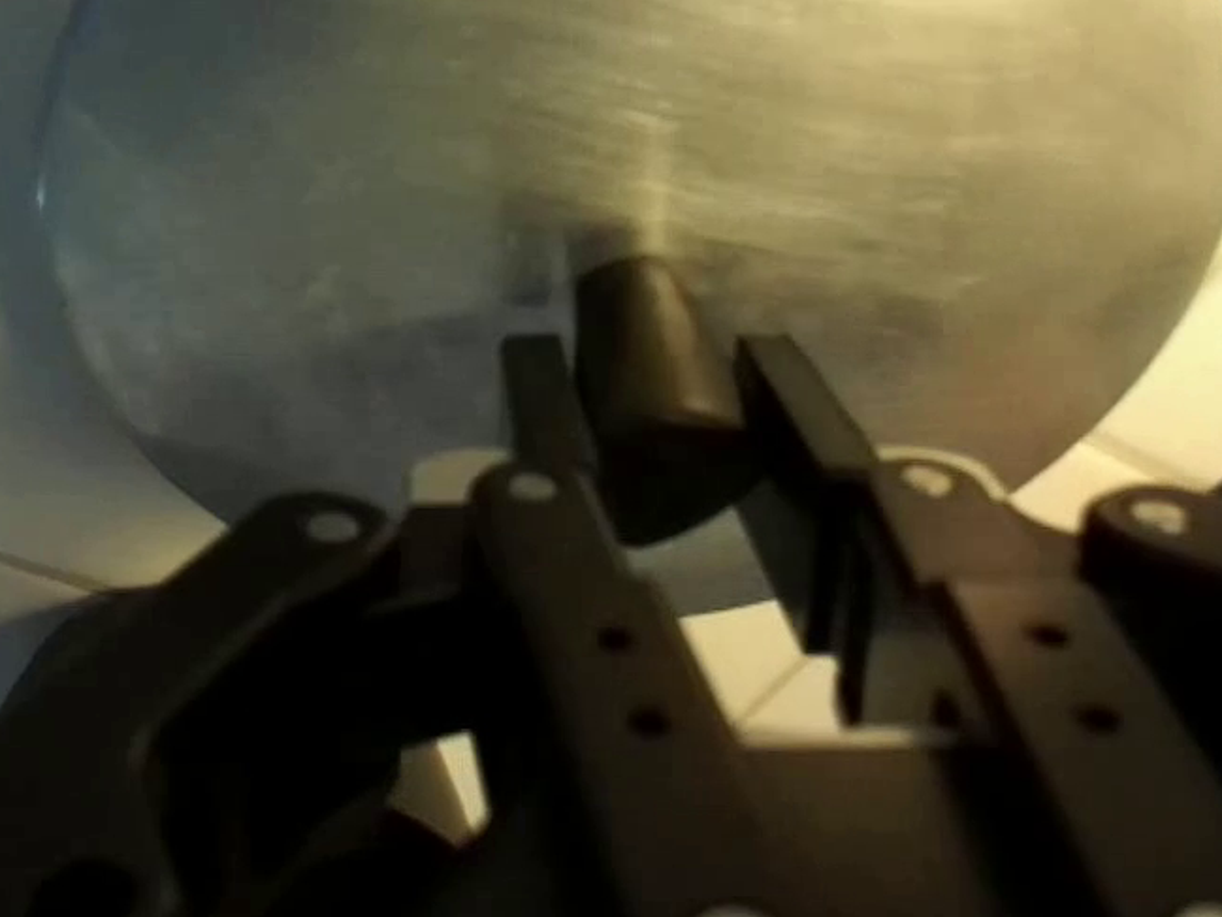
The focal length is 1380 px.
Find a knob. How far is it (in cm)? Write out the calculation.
Position in the image: (650, 343)
Edge pixels: (624, 259), (692, 527)
Size in pixels = √((692 - 624)² + (527 - 259)²) = 276 px
Real size ≈ 3.4 cm
Distance = focal length · real size / size in pixels = 1380 · 3.4 / 276 = 17.0 cm
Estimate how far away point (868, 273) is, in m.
0.177
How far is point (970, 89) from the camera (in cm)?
15.9
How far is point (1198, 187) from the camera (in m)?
0.170
